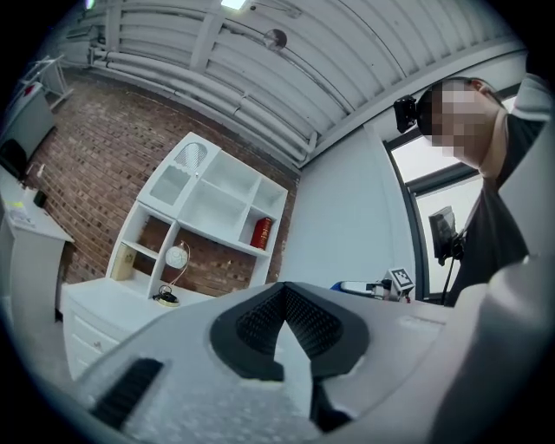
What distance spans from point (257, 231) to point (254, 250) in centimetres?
22.9

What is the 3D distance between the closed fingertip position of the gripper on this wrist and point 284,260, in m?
1.305

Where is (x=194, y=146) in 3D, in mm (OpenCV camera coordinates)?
(-665, -574, 831)

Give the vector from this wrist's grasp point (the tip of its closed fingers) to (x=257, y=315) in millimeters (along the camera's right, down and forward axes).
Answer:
(-22, 6, -39)

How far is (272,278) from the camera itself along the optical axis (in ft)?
4.188

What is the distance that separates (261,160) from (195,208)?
100.2 cm

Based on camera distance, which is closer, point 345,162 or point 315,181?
point 345,162

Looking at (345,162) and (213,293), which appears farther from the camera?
(345,162)

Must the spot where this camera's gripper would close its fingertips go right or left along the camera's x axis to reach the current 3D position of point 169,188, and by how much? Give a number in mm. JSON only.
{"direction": "left", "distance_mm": 724}

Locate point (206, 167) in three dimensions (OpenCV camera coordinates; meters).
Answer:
(-0.535, -0.381, 0.843)

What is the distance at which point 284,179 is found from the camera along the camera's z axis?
67.49 inches

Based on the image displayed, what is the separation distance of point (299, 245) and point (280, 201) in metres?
0.473

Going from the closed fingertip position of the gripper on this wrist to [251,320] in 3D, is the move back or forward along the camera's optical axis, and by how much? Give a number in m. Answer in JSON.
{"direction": "back", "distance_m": 0.045}

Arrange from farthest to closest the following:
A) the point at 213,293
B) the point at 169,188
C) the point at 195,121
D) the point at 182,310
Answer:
1. the point at 195,121
2. the point at 213,293
3. the point at 169,188
4. the point at 182,310

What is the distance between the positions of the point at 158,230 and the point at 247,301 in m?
1.181

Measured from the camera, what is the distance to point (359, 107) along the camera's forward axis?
111.1cm

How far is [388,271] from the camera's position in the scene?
267 millimetres

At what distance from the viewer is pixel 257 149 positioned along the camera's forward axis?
157.8 cm

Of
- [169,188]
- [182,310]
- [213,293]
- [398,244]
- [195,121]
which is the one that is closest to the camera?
[182,310]

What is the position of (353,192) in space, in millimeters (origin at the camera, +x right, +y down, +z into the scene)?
(602, -226, 998)

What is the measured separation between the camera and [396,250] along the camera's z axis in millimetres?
554

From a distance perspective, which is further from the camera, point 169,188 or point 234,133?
point 234,133

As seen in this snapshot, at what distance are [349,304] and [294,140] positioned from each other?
63.22 inches

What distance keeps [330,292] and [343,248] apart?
2.948 ft

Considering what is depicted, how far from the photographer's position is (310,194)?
1.486 metres

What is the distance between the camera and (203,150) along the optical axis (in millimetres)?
868

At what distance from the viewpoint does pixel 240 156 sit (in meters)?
1.412
